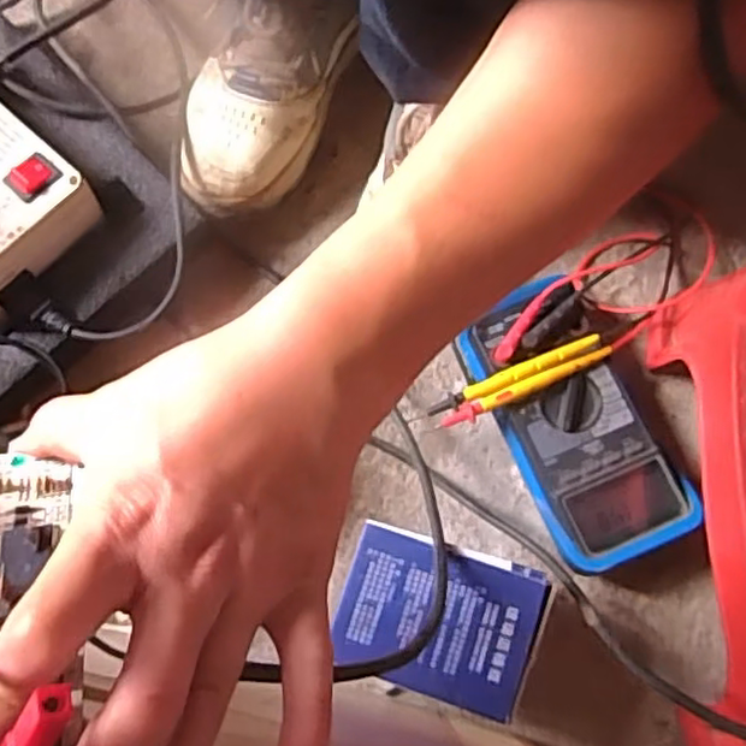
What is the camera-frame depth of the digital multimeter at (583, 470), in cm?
53.3
